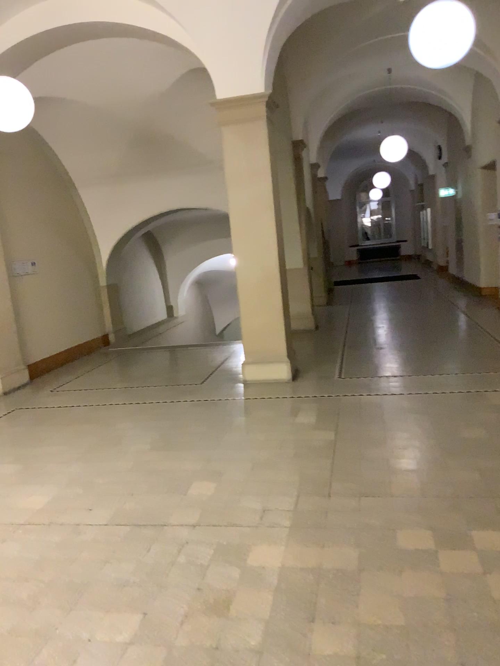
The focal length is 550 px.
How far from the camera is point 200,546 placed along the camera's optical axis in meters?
3.14

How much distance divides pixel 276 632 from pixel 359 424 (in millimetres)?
2583

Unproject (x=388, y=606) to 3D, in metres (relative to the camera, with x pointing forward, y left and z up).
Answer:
(2.50, -0.63, -1.27)

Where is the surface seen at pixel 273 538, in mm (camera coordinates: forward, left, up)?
(3148, -140, -1215)

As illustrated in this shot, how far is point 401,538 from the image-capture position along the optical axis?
3029 millimetres

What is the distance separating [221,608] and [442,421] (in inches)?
110

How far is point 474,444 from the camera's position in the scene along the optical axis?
13.7 ft

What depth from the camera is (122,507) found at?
146 inches

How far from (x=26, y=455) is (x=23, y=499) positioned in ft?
3.09

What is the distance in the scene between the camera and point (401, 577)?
2.69 m

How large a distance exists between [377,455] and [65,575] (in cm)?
230

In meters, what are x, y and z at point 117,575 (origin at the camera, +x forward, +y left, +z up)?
(2.94, 0.70, -1.33)

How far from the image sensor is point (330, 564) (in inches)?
112

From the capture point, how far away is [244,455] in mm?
4422

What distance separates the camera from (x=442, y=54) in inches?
170

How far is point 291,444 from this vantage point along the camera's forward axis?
14.9 ft
